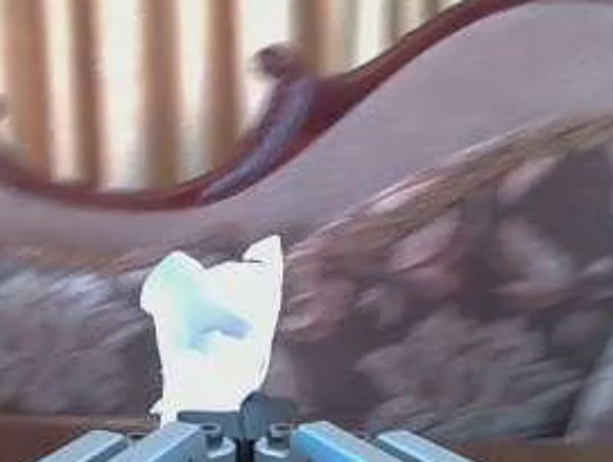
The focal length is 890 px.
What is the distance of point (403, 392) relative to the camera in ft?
4.411

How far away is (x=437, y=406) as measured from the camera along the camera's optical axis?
1.342 meters

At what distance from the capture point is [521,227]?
1365 millimetres

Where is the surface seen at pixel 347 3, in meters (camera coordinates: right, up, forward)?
(0.091, 0.533, 2.086)

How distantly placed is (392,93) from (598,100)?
0.336 m

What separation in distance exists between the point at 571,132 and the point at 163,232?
2.269ft

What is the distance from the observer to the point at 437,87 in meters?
1.577

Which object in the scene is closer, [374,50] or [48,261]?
[48,261]

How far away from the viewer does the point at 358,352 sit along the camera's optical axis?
4.436 feet

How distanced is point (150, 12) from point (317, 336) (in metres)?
1.077

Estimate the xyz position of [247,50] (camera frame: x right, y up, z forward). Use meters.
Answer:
(-0.143, 0.431, 2.108)

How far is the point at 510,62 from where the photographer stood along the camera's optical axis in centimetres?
155.4

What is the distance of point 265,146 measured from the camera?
164.3 cm

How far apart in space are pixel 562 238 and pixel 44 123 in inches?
52.94

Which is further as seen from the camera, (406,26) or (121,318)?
(406,26)

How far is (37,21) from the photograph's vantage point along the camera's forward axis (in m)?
2.114

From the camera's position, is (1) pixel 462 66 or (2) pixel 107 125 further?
(2) pixel 107 125
